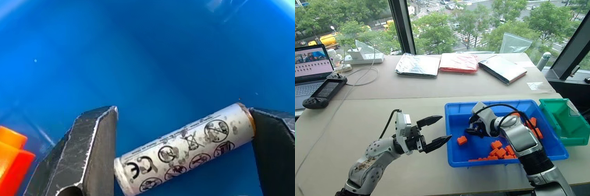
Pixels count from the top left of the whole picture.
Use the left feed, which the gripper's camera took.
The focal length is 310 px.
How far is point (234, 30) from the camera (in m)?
0.121
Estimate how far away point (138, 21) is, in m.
0.124
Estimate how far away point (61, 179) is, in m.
0.065
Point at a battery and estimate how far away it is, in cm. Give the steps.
Pixel: (184, 148)
Edges: (118, 181), (251, 117)
Size in pixels = √((251 - 118)² + (181 - 117)²) = 148 px
Physical size ≈ 5.0 cm
Distance from the camera = focal length × physical size / size in pixels = 310 × 5.0 / 148 = 10.5 cm
